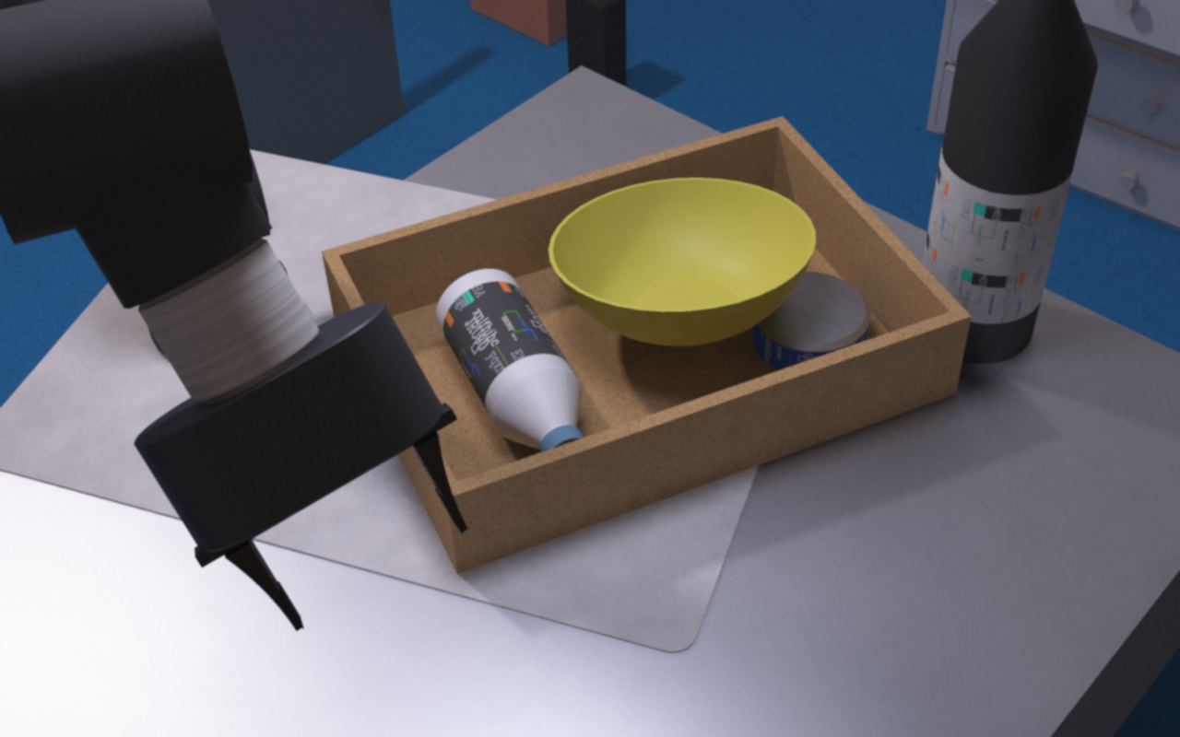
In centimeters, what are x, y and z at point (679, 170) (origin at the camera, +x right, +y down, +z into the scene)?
(7.0, -15.3, 119.4)

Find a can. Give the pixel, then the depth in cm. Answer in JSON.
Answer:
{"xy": [812, 321], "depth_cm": 110.0}

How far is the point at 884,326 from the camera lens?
114.5cm

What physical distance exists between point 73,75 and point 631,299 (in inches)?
25.16

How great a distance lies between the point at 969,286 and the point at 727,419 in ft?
0.686

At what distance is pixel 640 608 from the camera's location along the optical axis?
969 mm

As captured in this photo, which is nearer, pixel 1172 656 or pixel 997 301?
pixel 1172 656

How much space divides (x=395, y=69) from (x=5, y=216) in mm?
2189

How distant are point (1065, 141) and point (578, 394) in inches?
14.11

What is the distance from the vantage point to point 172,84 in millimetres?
544

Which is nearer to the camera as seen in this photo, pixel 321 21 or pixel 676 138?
pixel 676 138

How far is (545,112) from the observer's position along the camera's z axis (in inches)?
53.56

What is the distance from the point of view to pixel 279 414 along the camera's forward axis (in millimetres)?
581

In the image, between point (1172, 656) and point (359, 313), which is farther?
point (1172, 656)

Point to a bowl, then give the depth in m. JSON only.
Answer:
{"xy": [683, 258], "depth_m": 1.165}

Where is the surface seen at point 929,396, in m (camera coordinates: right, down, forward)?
(0.240, 0.020, 1.087)

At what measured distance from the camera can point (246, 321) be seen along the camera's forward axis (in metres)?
0.574

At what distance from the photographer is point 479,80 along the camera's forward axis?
2.827 meters

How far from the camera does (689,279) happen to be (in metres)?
1.153
